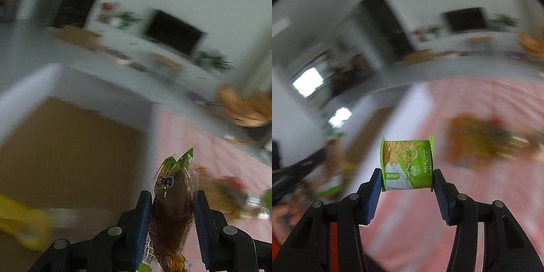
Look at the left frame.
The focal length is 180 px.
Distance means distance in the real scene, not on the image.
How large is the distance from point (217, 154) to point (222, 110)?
152.2 centimetres

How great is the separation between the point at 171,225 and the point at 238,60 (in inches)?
122.97

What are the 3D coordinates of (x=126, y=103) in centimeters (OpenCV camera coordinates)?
(-2.4, -7.7, 43.7)

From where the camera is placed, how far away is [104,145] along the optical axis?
39.7 centimetres

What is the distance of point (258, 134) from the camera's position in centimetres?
238.0

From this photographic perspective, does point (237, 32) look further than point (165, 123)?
Yes

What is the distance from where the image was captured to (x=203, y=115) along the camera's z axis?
2283 millimetres

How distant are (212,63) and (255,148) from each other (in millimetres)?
1495

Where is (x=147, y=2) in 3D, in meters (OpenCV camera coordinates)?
(0.071, -2.059, 2.289)

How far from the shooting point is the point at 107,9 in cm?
241.1

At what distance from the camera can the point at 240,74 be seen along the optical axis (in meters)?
2.57

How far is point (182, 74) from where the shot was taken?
2.61m

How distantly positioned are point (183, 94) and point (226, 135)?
2.955 feet

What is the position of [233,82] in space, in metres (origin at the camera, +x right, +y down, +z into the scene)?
(1.564, -0.933, 2.653)

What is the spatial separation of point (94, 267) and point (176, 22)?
2983 millimetres

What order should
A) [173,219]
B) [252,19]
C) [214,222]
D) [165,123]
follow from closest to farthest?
1. [214,222]
2. [173,219]
3. [165,123]
4. [252,19]

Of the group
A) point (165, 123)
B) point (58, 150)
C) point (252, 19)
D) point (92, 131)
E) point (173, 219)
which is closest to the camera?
point (173, 219)

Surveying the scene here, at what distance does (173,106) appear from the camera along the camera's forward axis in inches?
83.16

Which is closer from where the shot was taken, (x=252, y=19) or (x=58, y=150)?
(x=58, y=150)

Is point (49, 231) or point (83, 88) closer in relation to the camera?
point (49, 231)

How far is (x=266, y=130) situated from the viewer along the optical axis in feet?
7.37

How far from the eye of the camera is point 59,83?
0.43 m

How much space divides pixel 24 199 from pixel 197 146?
50.6 centimetres
